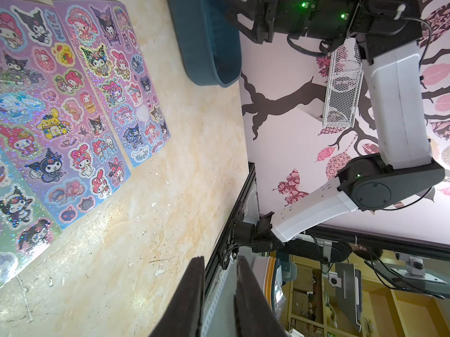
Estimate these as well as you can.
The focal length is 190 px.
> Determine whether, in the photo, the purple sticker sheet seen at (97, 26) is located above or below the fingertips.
above
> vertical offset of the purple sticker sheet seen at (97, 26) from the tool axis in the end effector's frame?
11.8 cm up
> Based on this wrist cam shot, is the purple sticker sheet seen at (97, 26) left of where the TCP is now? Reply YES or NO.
YES
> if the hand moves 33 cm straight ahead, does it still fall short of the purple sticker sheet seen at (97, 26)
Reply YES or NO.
NO
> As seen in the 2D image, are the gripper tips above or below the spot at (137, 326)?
above
